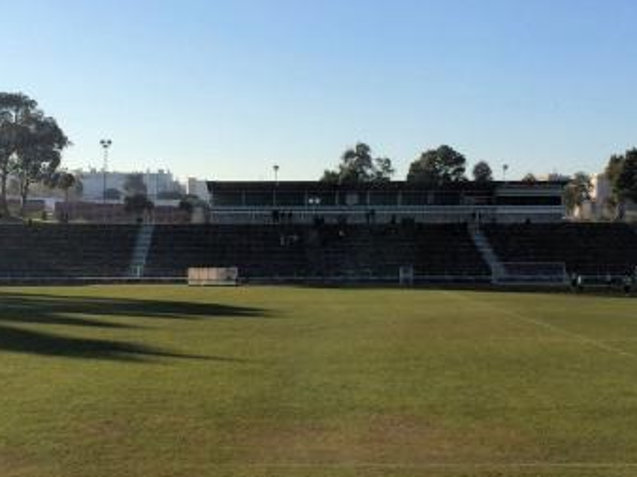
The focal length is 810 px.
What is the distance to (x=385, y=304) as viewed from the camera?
50867mm

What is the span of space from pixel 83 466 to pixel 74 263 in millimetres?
59442

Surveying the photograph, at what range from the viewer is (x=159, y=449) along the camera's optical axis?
17706 mm

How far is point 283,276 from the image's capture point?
73.0 metres

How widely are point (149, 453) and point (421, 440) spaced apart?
6.25m

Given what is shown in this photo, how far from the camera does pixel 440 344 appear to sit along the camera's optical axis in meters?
34.0

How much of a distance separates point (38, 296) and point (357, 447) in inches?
1571

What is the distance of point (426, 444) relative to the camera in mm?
18705

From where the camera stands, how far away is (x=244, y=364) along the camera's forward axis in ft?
92.6

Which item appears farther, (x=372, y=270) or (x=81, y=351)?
(x=372, y=270)

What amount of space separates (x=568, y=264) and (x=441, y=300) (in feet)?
88.3

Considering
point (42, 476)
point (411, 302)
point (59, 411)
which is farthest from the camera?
point (411, 302)

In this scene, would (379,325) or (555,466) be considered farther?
(379,325)

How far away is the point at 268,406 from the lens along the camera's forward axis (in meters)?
22.0

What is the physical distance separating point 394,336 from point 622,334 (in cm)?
1044

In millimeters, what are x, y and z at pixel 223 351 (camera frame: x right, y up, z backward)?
(-3700, -4384, -31060)

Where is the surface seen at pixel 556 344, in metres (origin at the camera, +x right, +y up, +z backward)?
(9.83, -4.39, -34.39)

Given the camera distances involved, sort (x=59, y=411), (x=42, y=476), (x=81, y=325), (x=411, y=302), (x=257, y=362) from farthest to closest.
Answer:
(x=411, y=302)
(x=81, y=325)
(x=257, y=362)
(x=59, y=411)
(x=42, y=476)

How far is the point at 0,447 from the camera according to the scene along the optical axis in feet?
57.7

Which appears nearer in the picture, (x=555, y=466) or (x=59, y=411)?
(x=555, y=466)

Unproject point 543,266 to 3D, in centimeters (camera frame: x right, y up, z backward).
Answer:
(2048, -260, -7571)

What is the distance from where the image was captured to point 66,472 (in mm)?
16109

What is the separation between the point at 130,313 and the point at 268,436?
26.7m
